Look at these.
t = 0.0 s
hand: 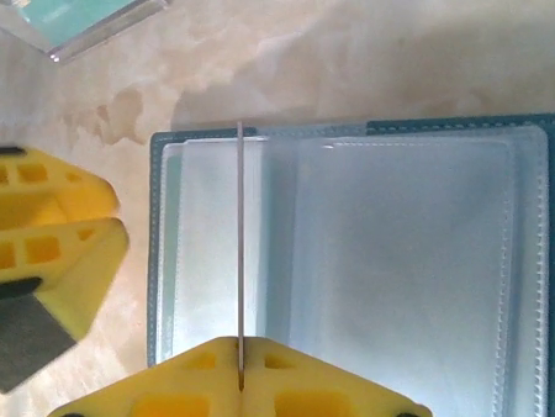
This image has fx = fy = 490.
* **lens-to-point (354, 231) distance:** 5.5 inches
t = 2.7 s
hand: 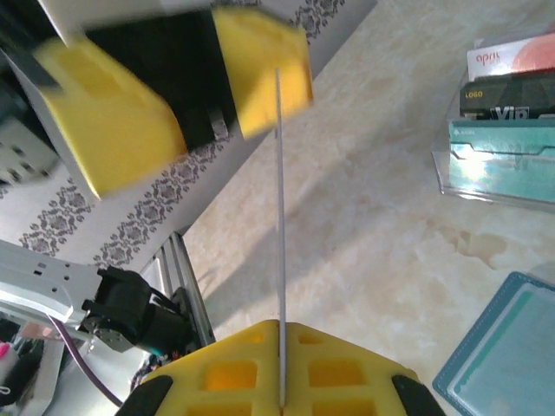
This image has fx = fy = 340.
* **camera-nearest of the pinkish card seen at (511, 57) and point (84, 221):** the pinkish card seen at (511, 57)
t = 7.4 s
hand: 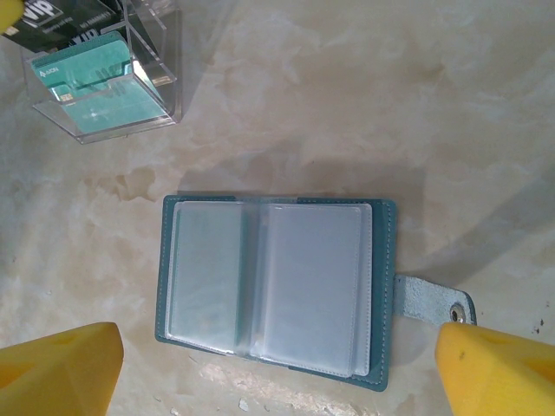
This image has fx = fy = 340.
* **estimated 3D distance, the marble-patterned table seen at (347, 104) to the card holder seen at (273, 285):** 4.7 inches
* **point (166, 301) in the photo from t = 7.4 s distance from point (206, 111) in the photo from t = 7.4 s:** 5.4 inches
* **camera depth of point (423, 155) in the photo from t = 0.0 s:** 5.0 inches
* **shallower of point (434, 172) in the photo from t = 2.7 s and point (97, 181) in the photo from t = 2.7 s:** point (97, 181) in the photo from t = 2.7 s
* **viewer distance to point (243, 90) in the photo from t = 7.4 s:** 9.3 inches
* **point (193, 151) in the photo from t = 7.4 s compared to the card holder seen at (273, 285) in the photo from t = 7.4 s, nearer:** the card holder seen at (273, 285) in the photo from t = 7.4 s
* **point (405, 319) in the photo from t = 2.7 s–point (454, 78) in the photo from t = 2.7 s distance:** 11.9 inches
